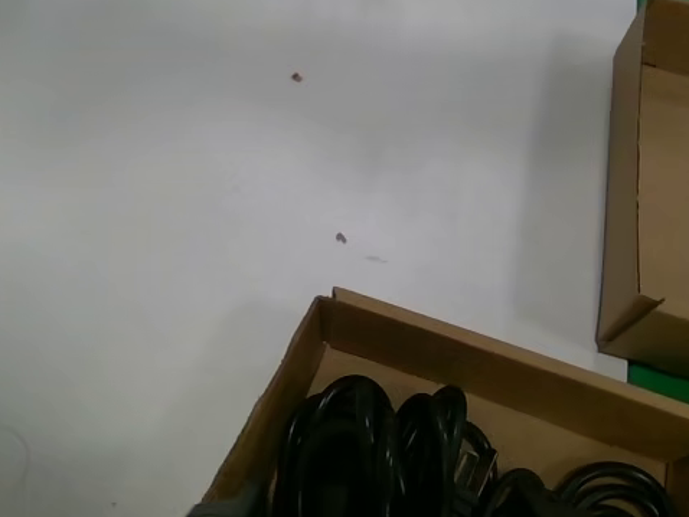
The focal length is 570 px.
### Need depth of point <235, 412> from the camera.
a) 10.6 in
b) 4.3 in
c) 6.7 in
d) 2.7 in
a)

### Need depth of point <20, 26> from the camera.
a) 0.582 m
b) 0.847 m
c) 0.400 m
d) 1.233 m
c)

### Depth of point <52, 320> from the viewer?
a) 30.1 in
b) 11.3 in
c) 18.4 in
b)

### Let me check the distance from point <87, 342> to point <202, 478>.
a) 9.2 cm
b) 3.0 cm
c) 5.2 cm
a)

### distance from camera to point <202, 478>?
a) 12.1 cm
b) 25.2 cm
b)

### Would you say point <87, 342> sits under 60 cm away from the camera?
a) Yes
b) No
a)

